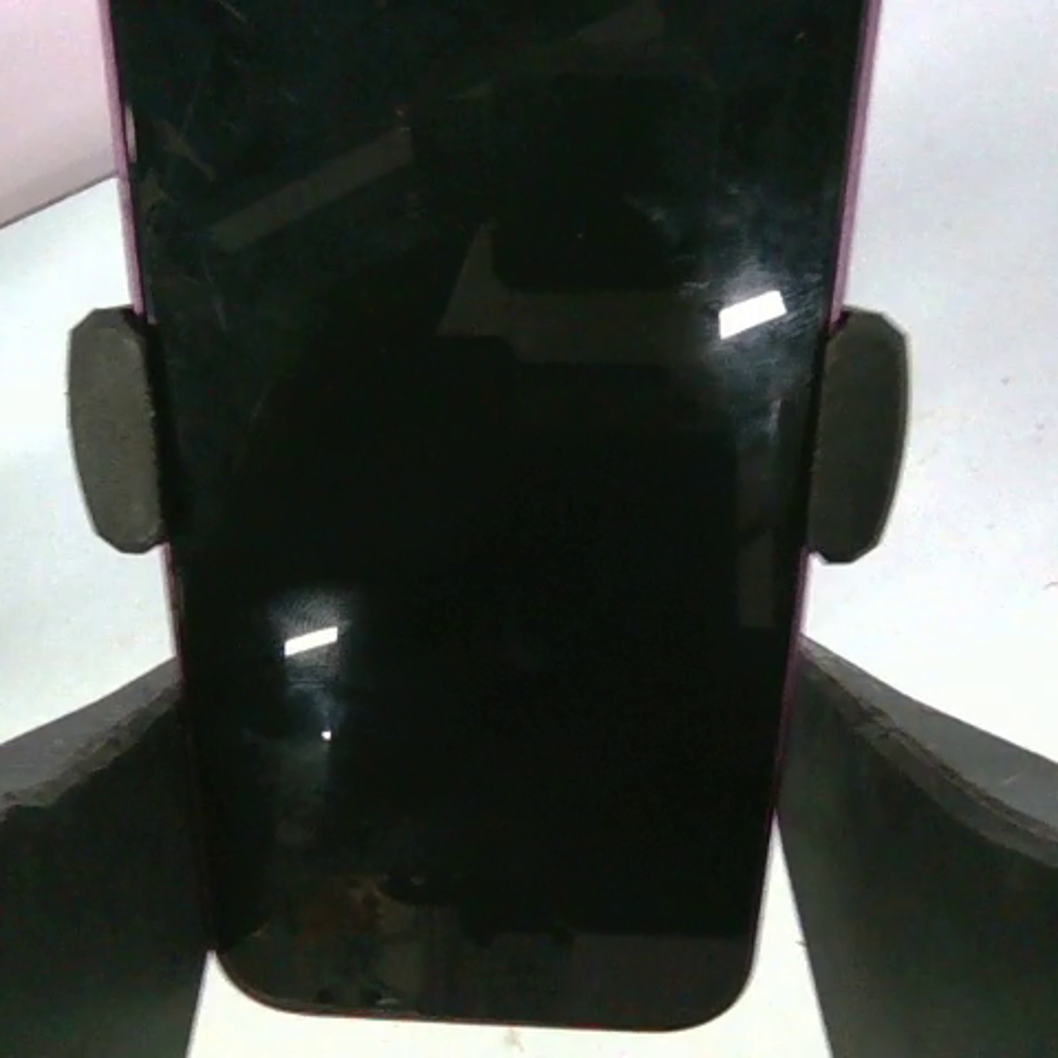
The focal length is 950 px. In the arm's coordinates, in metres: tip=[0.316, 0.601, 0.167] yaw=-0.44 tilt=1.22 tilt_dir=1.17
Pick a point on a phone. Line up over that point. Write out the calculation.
Phone: pixel (488, 203)
Spot straight below the gripper: (501, 644)
Error right in the picture ≈ 0.007 m
Error up in the picture ≈ 0.025 m
Picture right, in the arm's axes = (cos(yaw), sin(yaw)) = (cos(-0.44), sin(-0.44)) = (0.905, -0.426)
Picture up, in the arm's axes = (-sin(yaw), cos(yaw)) = (0.426, 0.905)
Move = error right · picture right + error up · picture up = 0.007 · (0.905, -0.426) + 0.025 · (0.426, 0.905) = (0.017, 0.020) m
New position = tip + move = (0.316, 0.601) + (0.017, 0.020) = (0.333, 0.621) m
Distance to move = √(0.017² + 0.020²) = 0.026 m
Lined up to begin with (within 0.02 m)? 0.026 ≥ 0.02, so no
